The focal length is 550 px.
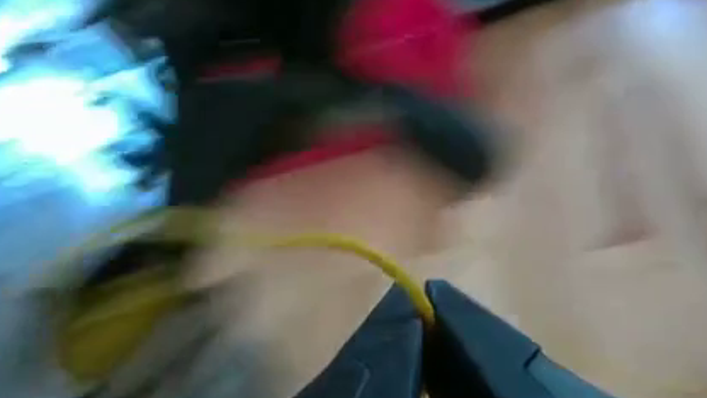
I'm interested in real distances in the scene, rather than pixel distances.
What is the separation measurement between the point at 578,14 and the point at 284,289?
1.179 feet

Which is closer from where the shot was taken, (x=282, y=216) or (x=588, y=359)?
(x=588, y=359)

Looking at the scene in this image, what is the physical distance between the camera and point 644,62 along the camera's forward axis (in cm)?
42.2

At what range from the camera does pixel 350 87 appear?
0.167 meters

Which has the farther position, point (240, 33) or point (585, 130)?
point (585, 130)

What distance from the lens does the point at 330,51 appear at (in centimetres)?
17.3

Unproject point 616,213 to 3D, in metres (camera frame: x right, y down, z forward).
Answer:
(0.167, 0.009, 0.347)

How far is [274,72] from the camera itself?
0.170m

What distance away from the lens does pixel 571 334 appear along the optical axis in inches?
12.20

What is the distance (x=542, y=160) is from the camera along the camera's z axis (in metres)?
0.408

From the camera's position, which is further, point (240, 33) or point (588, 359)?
point (588, 359)

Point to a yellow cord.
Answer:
(305, 244)

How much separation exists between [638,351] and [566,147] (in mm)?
168

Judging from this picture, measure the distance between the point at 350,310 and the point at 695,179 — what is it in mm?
242

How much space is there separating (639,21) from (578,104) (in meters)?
0.100

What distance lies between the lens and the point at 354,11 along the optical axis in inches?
6.73

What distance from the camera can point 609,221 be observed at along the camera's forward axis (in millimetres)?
346

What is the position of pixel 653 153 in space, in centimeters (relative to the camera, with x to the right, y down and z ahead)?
(19.9, -3.0, 36.2)
